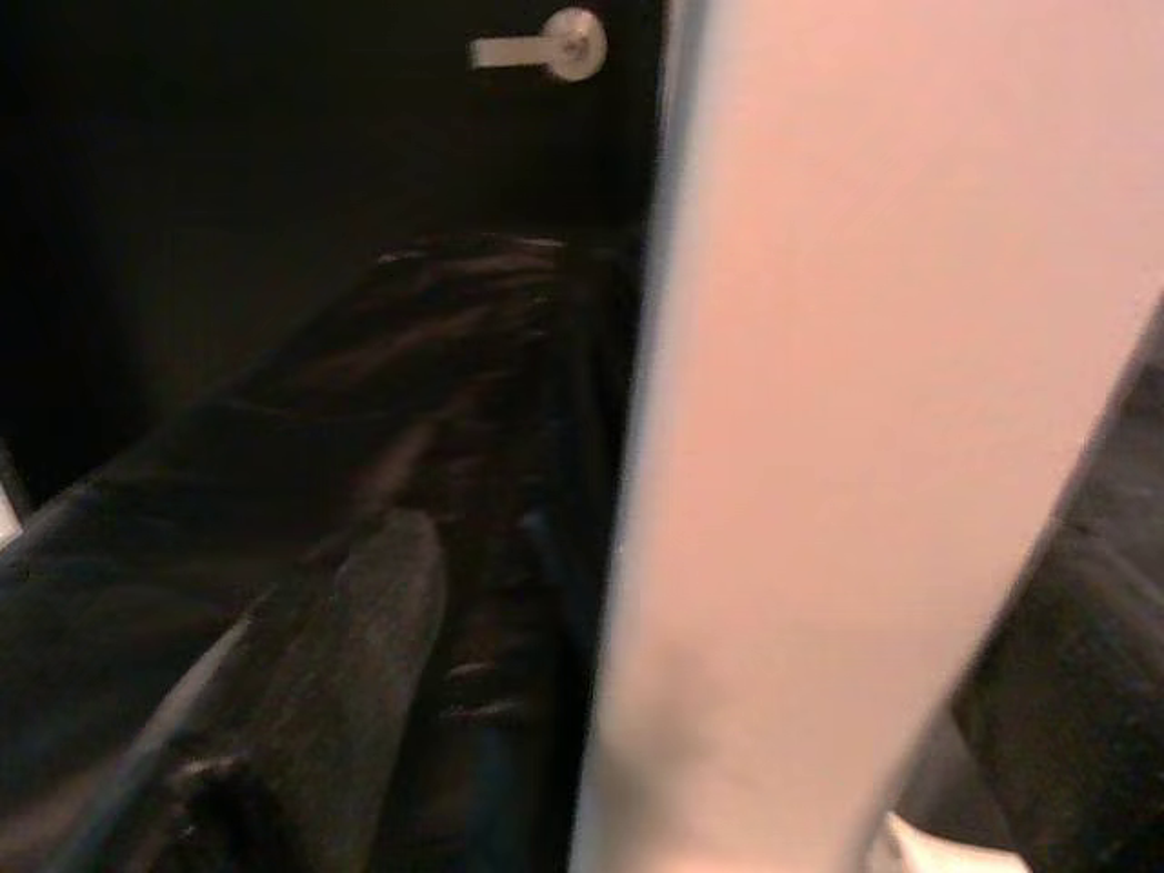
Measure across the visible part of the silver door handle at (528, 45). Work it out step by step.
True size ≈ 11.8 cm
Endpoints: (470, 45), (606, 45)
Apparent size = 606 - 470 = 136 px
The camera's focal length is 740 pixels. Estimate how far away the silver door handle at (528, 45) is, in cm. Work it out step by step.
Distance = focal length × true size / apparent size = 740 × 11.8 / 136 = 64.2 cm
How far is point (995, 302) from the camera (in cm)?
6.1
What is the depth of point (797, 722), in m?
0.086
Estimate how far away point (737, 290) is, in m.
0.063
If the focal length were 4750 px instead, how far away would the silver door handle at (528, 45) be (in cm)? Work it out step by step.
Distance = focal length × true size / apparent size = 4750 × 11.8 / 136 = 412.1 cm
